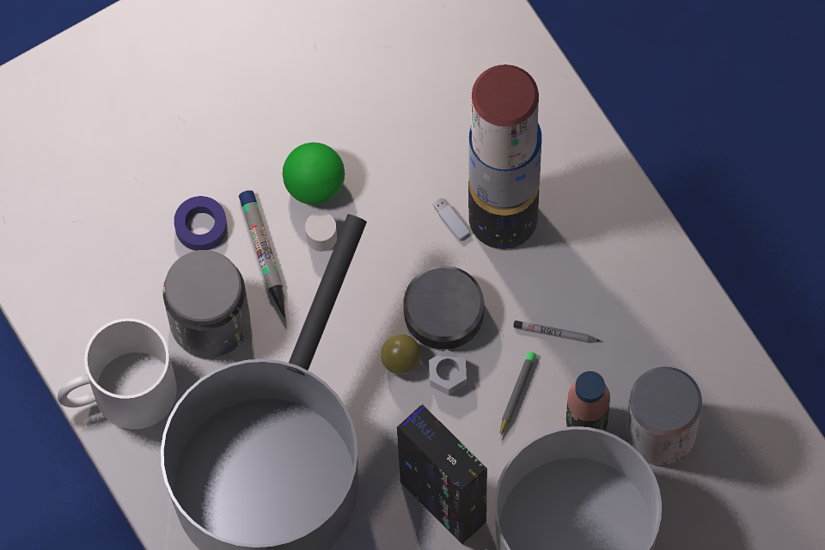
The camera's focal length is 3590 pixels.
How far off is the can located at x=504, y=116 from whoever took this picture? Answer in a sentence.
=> Its depth is about 3.52m.
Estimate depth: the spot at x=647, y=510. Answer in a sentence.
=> Its depth is about 3.73m.
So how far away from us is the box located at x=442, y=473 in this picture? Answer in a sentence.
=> I'd say 3.56m.
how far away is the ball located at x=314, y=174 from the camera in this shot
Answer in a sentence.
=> The depth is 3.80m.
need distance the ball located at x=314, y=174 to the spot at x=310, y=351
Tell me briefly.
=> roughly 0.22m
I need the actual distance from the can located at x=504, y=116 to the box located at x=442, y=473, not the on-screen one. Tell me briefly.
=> Looks like 0.36m.
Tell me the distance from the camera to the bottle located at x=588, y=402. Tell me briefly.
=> Approximately 3.65m.
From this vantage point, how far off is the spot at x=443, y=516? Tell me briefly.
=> Close to 3.70m.
